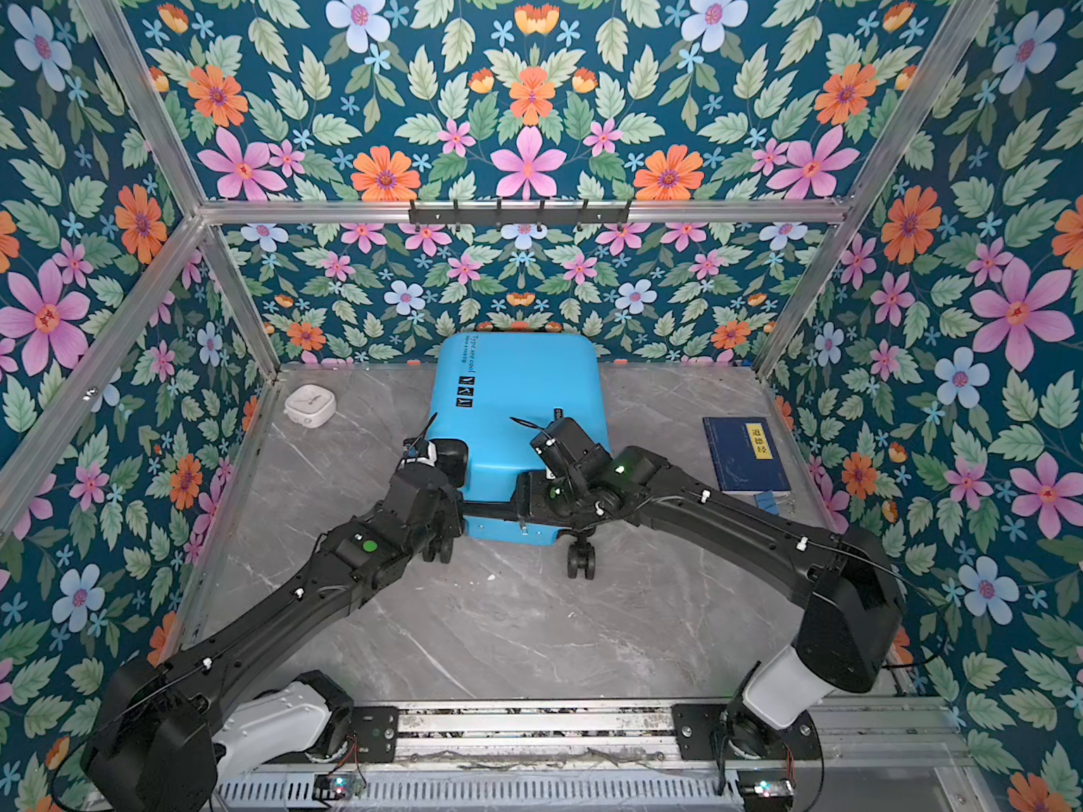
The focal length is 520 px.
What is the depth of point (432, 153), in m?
0.876
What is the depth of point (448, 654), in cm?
82.7
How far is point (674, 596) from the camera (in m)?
0.884
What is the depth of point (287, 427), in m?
1.106
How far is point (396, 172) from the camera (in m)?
0.899
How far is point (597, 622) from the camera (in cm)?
85.8
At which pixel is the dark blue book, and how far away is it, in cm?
(746, 458), 105.3 cm
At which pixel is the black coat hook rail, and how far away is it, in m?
(499, 216), 0.932 m
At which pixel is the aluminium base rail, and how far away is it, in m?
(859, 732), 0.763 m
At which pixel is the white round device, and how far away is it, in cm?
(310, 406), 110.2 cm
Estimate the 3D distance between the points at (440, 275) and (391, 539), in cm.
63.5
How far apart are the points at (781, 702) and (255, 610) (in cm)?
58.8
